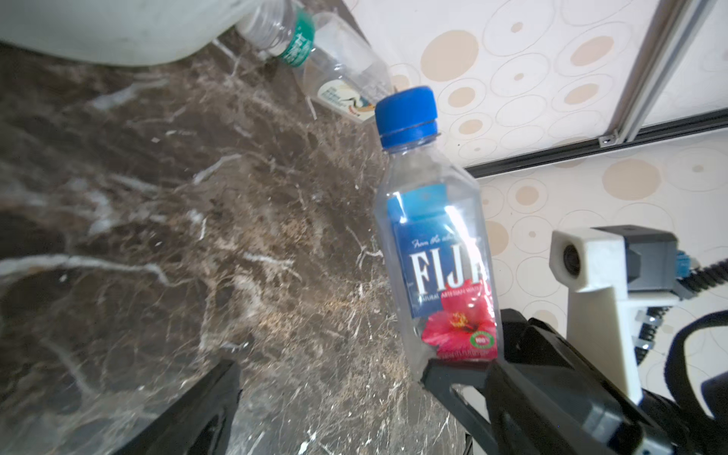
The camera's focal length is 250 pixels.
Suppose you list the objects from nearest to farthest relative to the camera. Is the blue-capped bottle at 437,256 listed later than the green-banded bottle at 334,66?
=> no
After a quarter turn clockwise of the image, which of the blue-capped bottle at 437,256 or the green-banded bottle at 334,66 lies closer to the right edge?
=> the green-banded bottle
